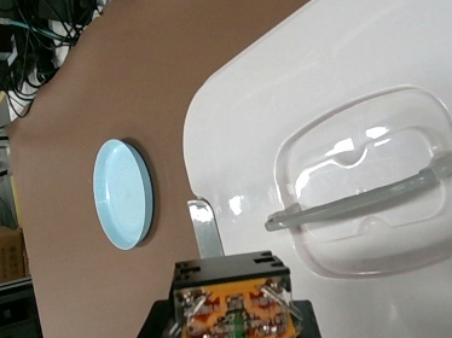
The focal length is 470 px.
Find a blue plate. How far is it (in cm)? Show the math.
Location: (122, 176)
Edges: (123, 143), (123, 249)
Apparent size = 249 - 143 = 106 px
Physical size ~ 18.0 cm
Distance from the camera = focal length * physical size / apparent size = 470 * 18.0 / 106 = 79.8 cm
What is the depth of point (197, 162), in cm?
37.7
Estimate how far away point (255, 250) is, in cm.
33.5
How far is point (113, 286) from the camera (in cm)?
85.6
